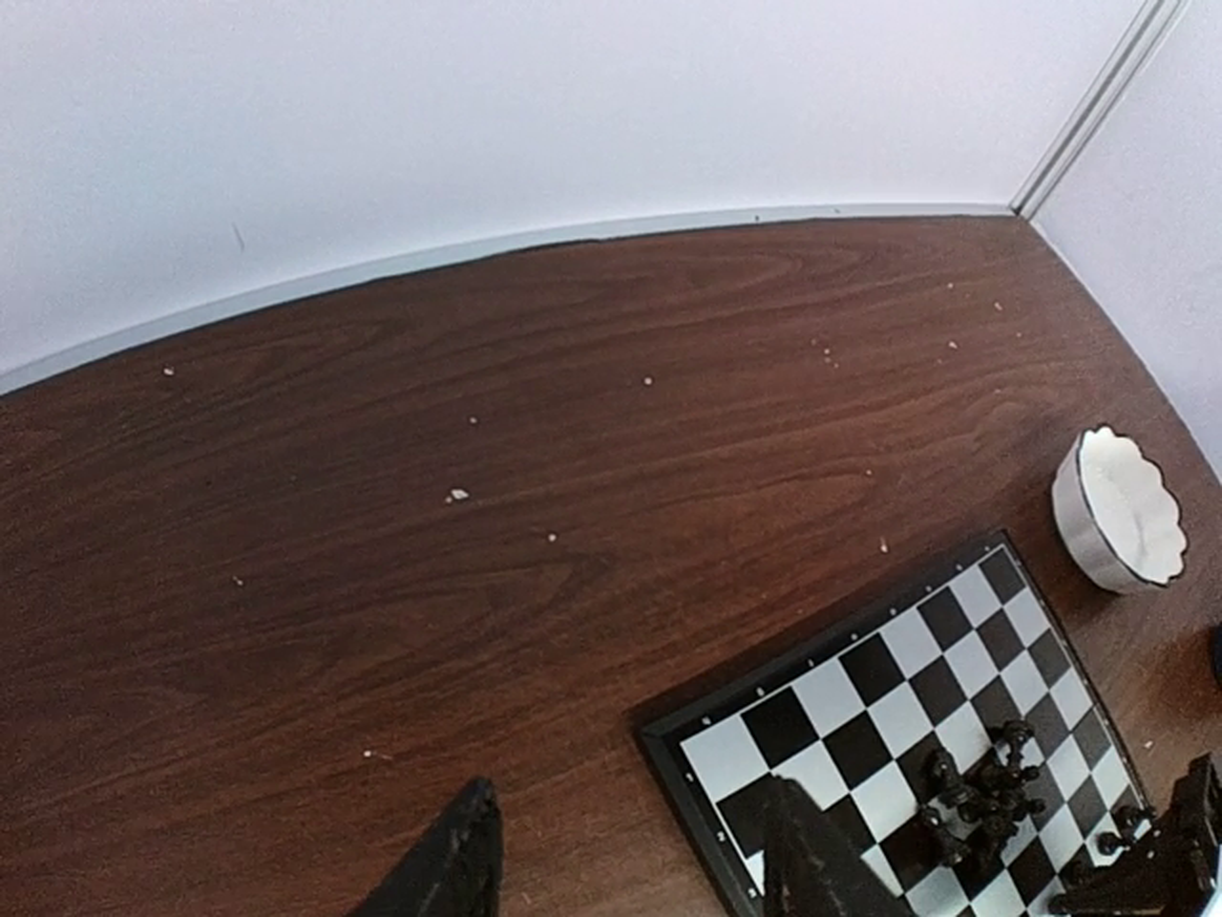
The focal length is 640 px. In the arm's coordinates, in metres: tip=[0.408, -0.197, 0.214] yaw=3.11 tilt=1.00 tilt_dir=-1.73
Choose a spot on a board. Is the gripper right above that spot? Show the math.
Board: at (957, 654)
Where the gripper would land: (549, 829)
Offset right in the image ≈ 0.224 m
Offset up in the image ≈ 0.085 m
Image right, in the arm's axes = (cos(yaw), sin(yaw)) = (cos(3.11), sin(3.11)) = (-1.000, 0.032)
Image up, in the arm's axes = (-sin(yaw), cos(yaw)) = (-0.032, -1.000)
Move = offset right × image right + offset up × image up = 0.224 × (-1.000, 0.032) + 0.085 × (-0.032, -1.000) = (-0.227, -0.078) m
New position = tip + move = (0.408, -0.197) + (-0.227, -0.078) = (0.181, -0.275) m
Distance to move = √((-0.227)² + (-0.078)²) = 0.240 m
Lined up (within 0.02 m)? 0.240 ≥ 0.02, so no
